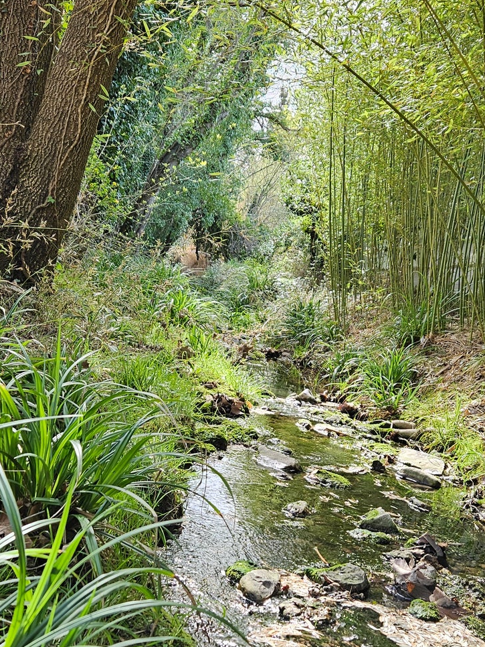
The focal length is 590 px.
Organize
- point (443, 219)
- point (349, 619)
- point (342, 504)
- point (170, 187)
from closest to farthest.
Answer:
point (349, 619) → point (342, 504) → point (443, 219) → point (170, 187)

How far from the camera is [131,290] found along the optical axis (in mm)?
4433

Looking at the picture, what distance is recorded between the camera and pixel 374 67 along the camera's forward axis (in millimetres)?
5089

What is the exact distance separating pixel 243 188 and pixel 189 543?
15.0m

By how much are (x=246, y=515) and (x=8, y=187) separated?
2118 mm

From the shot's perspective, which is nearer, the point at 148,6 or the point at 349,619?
the point at 349,619

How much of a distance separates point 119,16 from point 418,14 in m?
1.88

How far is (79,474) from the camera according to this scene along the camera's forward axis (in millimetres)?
1194

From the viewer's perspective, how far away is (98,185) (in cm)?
453

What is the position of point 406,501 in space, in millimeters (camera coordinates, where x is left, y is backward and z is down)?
(-873, -3033, 954)

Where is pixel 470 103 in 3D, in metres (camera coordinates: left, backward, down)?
(-1.43, -4.05, -1.33)

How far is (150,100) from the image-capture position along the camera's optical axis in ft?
23.6

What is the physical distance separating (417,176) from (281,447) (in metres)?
3.64

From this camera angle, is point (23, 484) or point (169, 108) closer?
point (23, 484)

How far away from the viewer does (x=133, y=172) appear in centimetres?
774

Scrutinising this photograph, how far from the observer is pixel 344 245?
839 cm

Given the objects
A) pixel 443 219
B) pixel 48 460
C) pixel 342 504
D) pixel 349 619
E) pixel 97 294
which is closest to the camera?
pixel 48 460

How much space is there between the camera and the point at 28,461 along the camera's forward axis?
59.8 inches

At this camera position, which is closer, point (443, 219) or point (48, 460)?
point (48, 460)

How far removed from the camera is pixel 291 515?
2.63 metres

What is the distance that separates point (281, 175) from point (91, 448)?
67.8ft

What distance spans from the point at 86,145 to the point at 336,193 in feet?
19.7

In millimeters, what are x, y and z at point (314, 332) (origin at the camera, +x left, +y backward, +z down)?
(-975, -8129, 176)
